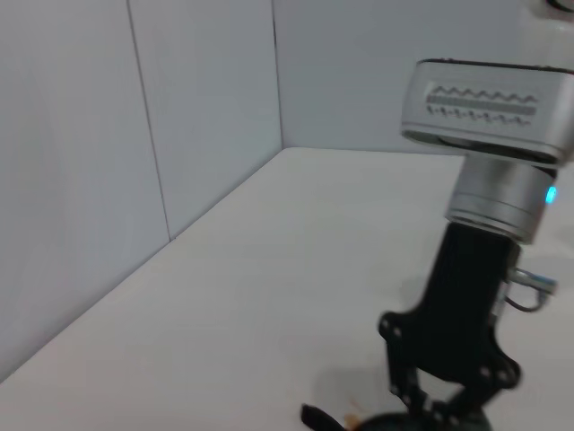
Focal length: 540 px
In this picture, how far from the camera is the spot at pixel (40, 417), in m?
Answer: 0.442
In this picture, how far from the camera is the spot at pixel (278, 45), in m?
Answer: 0.937
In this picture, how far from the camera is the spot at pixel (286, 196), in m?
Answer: 0.816
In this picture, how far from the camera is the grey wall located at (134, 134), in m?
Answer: 0.615
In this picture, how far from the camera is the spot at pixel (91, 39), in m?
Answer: 0.534
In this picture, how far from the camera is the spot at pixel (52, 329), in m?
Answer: 0.542
